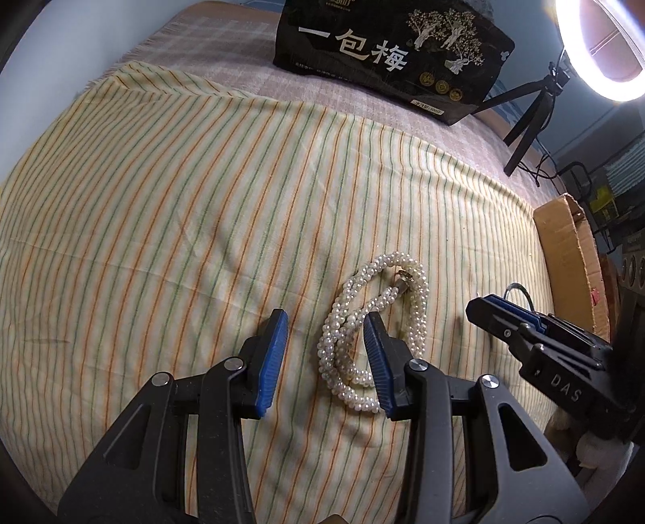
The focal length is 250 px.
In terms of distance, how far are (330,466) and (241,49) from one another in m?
0.364

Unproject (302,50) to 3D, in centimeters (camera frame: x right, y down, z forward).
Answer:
(-1.9, -19.4, 17.6)

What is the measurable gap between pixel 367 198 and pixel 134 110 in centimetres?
19.5

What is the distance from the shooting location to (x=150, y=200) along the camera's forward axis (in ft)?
0.375

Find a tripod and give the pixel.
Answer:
(536, 105)

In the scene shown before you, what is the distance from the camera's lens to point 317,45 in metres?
0.172

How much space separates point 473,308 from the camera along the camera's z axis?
0.146 m

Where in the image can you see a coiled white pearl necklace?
(334,329)

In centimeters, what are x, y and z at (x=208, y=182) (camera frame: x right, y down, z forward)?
(-6.6, -4.1, 12.9)

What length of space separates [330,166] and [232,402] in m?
0.147

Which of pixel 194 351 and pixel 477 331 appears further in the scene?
pixel 477 331

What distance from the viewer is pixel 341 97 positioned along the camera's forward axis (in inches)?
7.87

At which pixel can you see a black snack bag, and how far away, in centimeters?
[393, 57], 18.1 centimeters

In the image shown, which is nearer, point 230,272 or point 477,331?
point 230,272

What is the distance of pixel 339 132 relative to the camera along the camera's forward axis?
17.5cm

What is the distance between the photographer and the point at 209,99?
149 mm

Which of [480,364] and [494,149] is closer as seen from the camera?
[480,364]

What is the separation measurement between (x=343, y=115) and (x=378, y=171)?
56 millimetres

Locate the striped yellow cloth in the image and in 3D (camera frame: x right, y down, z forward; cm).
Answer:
(182, 210), at (-7.7, -2.4, 11.9)

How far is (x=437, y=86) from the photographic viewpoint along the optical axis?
204 millimetres

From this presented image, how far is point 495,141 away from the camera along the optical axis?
11.89 inches
